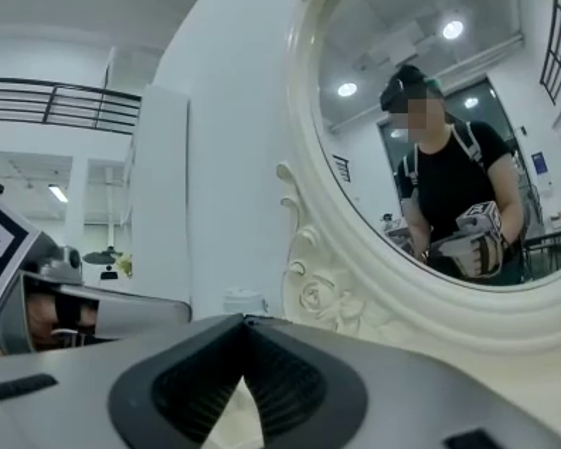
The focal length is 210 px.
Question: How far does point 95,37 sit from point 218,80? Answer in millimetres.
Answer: 4896 millimetres

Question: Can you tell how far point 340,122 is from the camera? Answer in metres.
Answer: 0.340 metres

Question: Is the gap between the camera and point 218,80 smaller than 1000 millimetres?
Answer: yes

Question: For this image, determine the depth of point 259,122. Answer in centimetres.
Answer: 53.1 centimetres

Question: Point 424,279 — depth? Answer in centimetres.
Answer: 21.9 centimetres

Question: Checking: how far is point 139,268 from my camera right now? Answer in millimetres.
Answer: 750 millimetres

